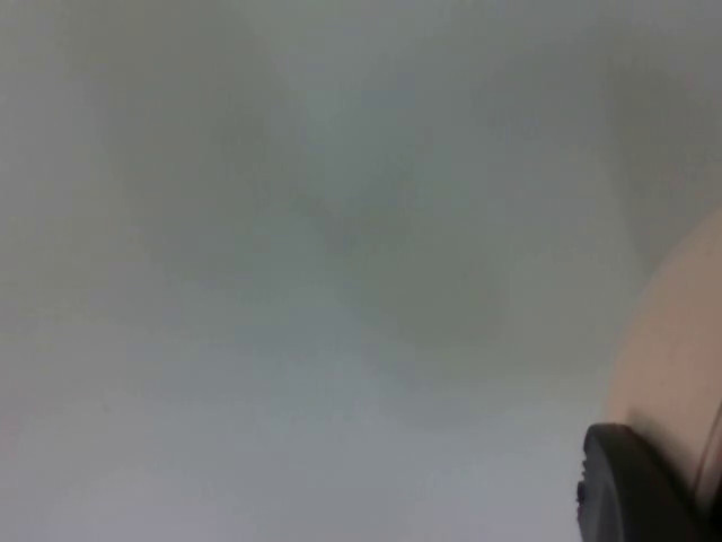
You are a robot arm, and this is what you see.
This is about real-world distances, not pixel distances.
Q: Distance from the spot at (525,208) to the spot at (156,169)? No need to be exact.
A: The direct distance between the spot at (156,169) and the spot at (525,208) works out to 5 in.
Q: Between the spot at (657,518) and the spot at (412,289), how far is it? No need to be exact.
A: The distance from the spot at (412,289) to the spot at (657,518) is 6 in.
Q: In this picture, how far from the camera is the spot at (527,514)? No need to be exact.
A: Looking through the camera, the spot at (527,514) is about 10 in away.
Q: how far is it the spot at (527,514) to the spot at (269,64)
No need to be exact.
A: As the crow flies, the spot at (527,514) to the spot at (269,64) is 7 in.
Q: please estimate depth for the spot at (269,64)
No need to be exact.
A: From where the picture was taken, the spot at (269,64) is about 9 in away.
Q: What is the distance between the camera and the spot at (156,169)? No need to be exact.
A: The spot at (156,169) has a depth from the camera of 9 in.
